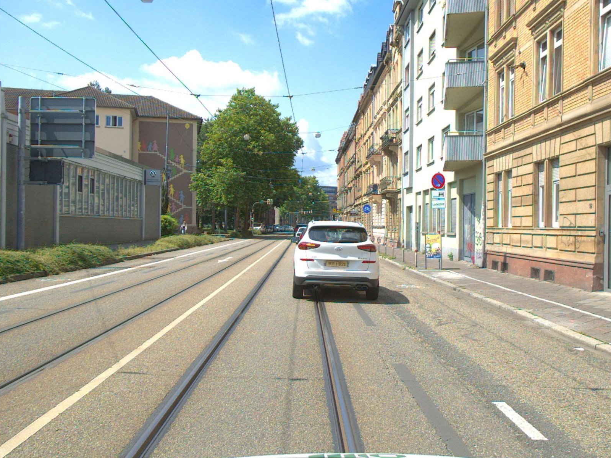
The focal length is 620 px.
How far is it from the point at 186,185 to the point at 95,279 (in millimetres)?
60997

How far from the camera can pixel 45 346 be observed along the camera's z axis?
7.67 meters

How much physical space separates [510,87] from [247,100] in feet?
182

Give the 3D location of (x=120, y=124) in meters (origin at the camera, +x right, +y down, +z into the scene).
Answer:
(-22.61, -12.20, 76.14)

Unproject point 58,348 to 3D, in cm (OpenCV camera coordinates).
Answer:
(-297, 137, 753)

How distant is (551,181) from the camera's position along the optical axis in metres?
17.6

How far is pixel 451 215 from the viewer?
29884 millimetres

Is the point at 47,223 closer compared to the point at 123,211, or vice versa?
the point at 47,223

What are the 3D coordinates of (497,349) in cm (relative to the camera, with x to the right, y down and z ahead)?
(251, 150, 799)

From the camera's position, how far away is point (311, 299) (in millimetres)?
13132

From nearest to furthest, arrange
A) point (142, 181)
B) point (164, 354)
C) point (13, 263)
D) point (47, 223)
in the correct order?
1. point (164, 354)
2. point (13, 263)
3. point (47, 223)
4. point (142, 181)

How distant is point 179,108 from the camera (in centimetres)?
7889

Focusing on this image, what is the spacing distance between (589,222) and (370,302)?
20.9ft

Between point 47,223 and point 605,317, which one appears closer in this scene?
point 605,317

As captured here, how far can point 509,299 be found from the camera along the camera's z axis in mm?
13102

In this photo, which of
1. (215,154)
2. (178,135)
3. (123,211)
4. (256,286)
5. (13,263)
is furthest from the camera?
(178,135)

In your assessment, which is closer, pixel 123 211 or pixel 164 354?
pixel 164 354

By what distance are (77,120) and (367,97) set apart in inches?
1619

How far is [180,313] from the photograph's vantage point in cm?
1044

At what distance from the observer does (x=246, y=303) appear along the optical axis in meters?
12.1

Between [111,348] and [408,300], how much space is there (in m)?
7.32

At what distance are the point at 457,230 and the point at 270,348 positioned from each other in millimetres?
21605

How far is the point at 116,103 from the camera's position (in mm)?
71247
